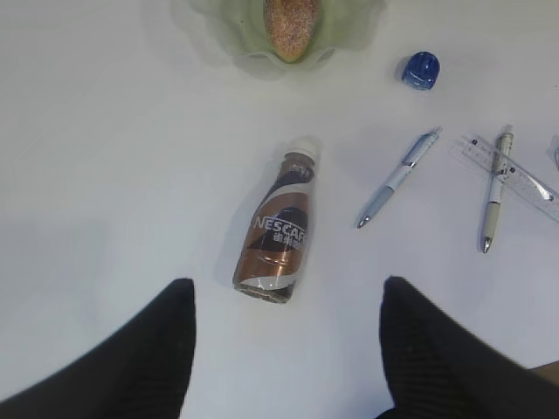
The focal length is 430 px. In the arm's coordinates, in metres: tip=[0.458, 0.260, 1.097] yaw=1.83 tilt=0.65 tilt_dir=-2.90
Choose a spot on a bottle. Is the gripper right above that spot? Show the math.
Bottle: at (271, 261)
Going straight down, the gripper lands at: (277, 316)
Error right in the picture ≈ -0.007 m
Error up in the picture ≈ 0.047 m
Picture right, in the arm's axes = (cos(yaw), sin(yaw)) = (cos(1.83), sin(1.83)) = (-0.256, 0.967)
Picture up, in the arm's axes = (-sin(yaw), cos(yaw)) = (-0.967, -0.256)
Move = error right × picture right + error up × picture up = -0.007 × (-0.256, 0.967) + 0.047 × (-0.967, -0.256) = (-0.044, -0.019) m
Target = tip + move = (0.458, 0.260) + (-0.044, -0.019) = (0.414, 0.241) m
Distance to move = √((-0.044)² + (-0.019)²) = 0.048 m
Lined up (within 0.02 m)? 0.048 ≥ 0.02, so no
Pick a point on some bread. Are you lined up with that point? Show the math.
Bread: at (290, 19)
Going straight down, the gripper lands at: (277, 316)
Error right in the picture ≈ 0.008 m
Error up in the picture ≈ 0.305 m
Picture right, in the arm's axes = (cos(yaw), sin(yaw)) = (cos(1.83), sin(1.83)) = (-0.256, 0.967)
Picture up, in the arm's axes = (-sin(yaw), cos(yaw)) = (-0.967, -0.256)
Move = error right × picture right + error up × picture up = 0.008 × (-0.256, 0.967) + 0.305 × (-0.967, -0.256) = (-0.297, -0.070) m
Target = tip + move = (0.458, 0.260) + (-0.297, -0.070) = (0.161, 0.190) m
Distance to move = √((-0.297)² + (-0.070)²) = 0.305 m
Lined up (within 0.02 m)? 0.305 ≥ 0.02, so no
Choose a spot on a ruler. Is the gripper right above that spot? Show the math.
Ruler: at (478, 150)
Going straight down, the gripper lands at: (277, 316)
Error right in the picture ≈ 0.220 m
Error up in the picture ≈ 0.181 m
Picture right, in the arm's axes = (cos(yaw), sin(yaw)) = (cos(1.83), sin(1.83)) = (-0.256, 0.967)
Picture up, in the arm's axes = (-sin(yaw), cos(yaw)) = (-0.967, -0.256)
Move = error right × picture right + error up × picture up = 0.220 × (-0.256, 0.967) + 0.181 × (-0.967, -0.256) = (-0.231, 0.166) m
Target = tip + move = (0.458, 0.260) + (-0.231, 0.166) = (0.227, 0.426) m
Distance to move = √((-0.231)² + 0.166²) = 0.284 m
Lined up (within 0.02 m)? 0.284 ≥ 0.02, so no
